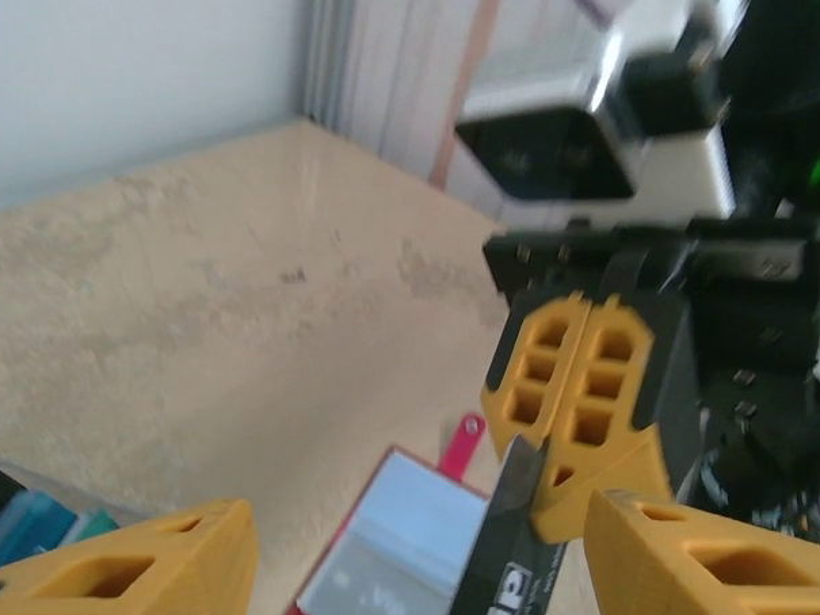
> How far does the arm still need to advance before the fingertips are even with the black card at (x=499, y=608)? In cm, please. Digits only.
1.4
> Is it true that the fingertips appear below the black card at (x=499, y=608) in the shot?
no
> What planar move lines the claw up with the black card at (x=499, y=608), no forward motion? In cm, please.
right by 2.1 and down by 4.6
